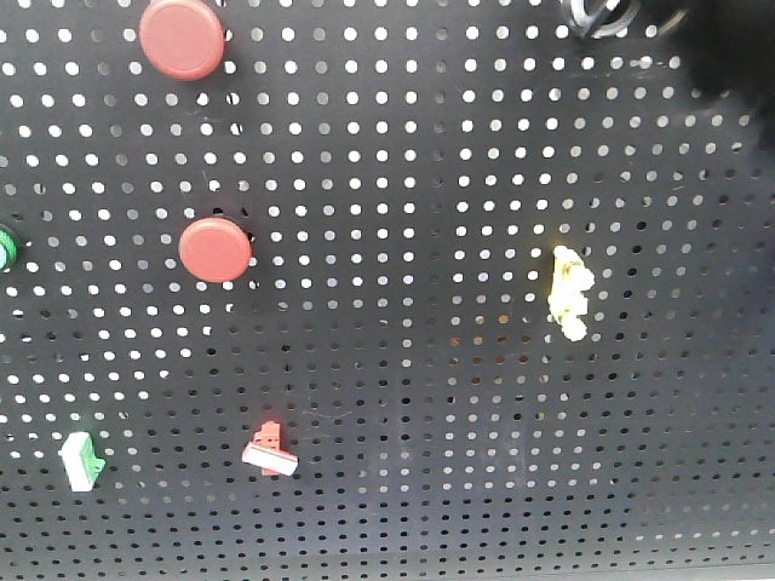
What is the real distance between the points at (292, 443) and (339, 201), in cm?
18.1
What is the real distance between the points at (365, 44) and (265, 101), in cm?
6.0
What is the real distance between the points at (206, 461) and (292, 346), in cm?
11.5
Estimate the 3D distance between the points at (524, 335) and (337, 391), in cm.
13.2
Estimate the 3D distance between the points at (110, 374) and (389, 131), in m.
0.238
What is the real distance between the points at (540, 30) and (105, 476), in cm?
40.6
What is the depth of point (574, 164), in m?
0.345
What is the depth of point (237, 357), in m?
0.387
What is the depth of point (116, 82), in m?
0.310
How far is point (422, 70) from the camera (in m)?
0.317
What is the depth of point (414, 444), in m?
0.430
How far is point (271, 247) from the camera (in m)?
0.354
